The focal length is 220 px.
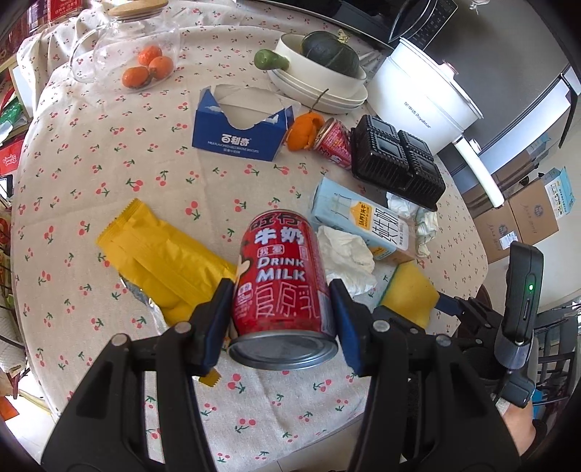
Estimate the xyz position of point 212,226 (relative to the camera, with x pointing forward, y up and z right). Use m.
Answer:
(0.188, 0.002, -0.059)

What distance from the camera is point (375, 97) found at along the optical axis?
354mm

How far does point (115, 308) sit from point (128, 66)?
0.368 m

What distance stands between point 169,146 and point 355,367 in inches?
9.45

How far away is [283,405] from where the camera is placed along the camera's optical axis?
14.4cm

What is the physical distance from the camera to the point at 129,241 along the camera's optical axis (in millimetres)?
134

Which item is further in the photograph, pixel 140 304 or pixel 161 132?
pixel 161 132

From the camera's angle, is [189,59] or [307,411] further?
[189,59]

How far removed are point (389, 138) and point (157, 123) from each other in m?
0.266

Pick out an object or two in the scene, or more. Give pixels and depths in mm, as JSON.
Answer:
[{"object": "bench", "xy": [108, 163], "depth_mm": 171}, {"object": "yellow wrapper", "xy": [163, 261], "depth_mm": 141}, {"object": "red milk can", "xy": [281, 279], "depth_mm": 88}]

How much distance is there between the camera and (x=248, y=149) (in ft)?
0.715

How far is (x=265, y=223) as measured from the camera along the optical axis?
11.7 centimetres

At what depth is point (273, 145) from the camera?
0.712 ft

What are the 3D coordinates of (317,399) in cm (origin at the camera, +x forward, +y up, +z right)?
(15.4, -15.3, 3.2)

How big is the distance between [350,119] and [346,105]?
5.8 centimetres

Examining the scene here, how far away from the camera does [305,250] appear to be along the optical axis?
0.338 feet

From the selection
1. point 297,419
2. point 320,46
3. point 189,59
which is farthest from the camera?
point 189,59

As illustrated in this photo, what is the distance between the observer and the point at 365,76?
277 millimetres
